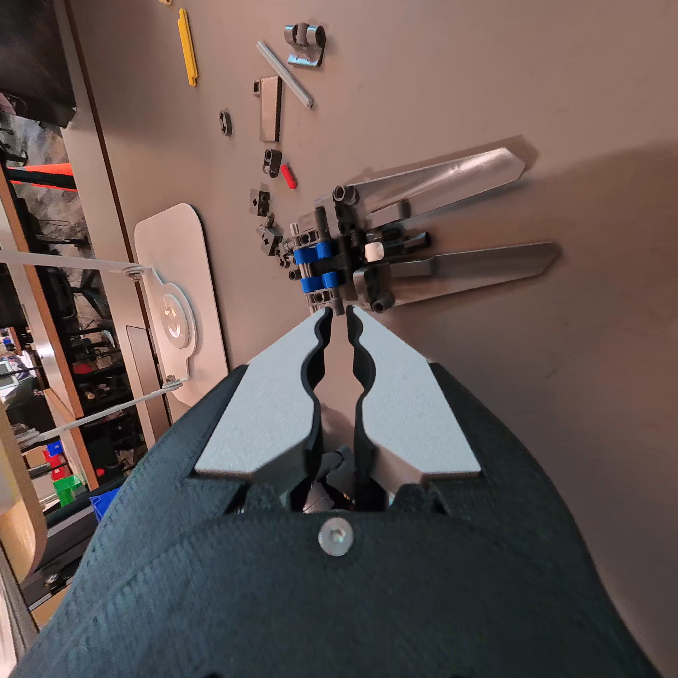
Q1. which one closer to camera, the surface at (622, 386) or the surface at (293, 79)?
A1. The surface at (622, 386).

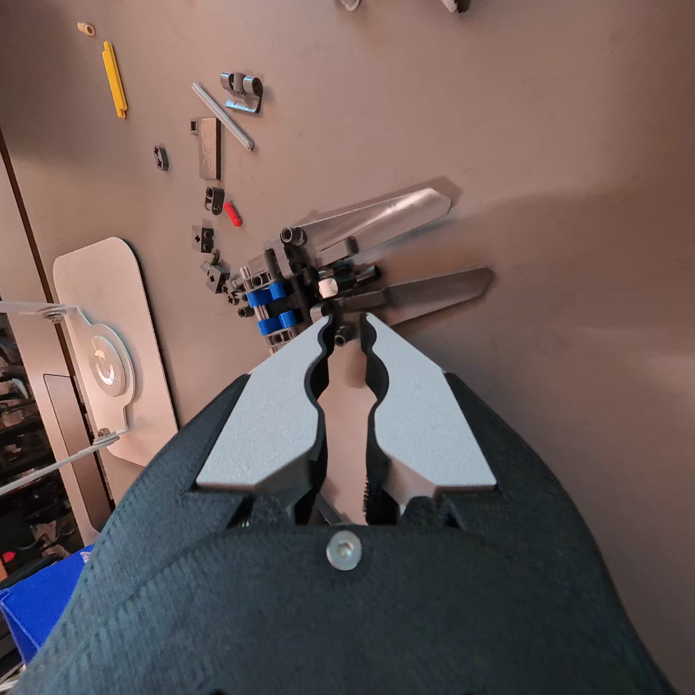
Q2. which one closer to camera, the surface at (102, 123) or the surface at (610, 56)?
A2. The surface at (610, 56).

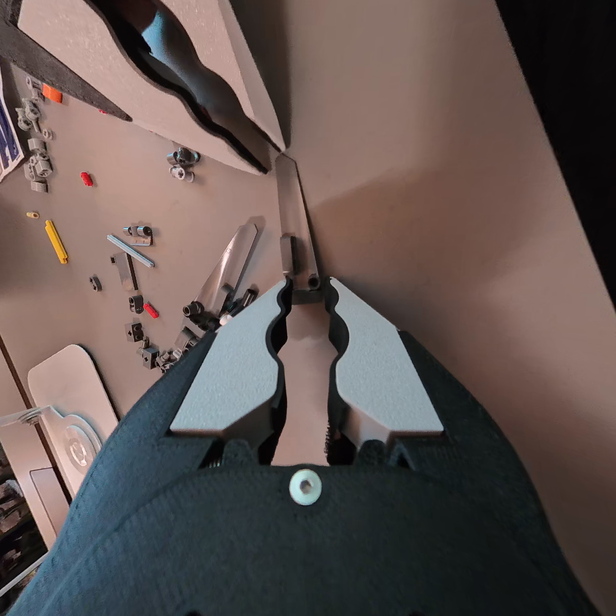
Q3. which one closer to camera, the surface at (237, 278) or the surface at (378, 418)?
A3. The surface at (378, 418).

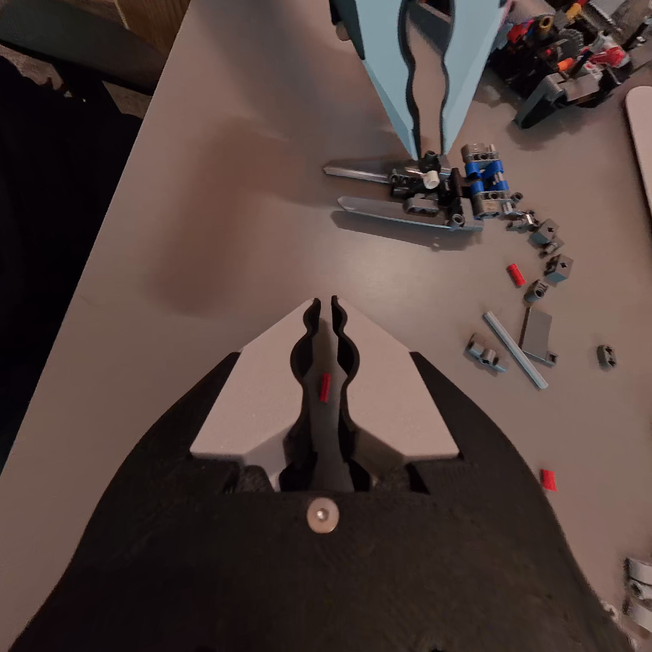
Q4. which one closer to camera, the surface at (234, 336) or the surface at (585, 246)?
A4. The surface at (234, 336).

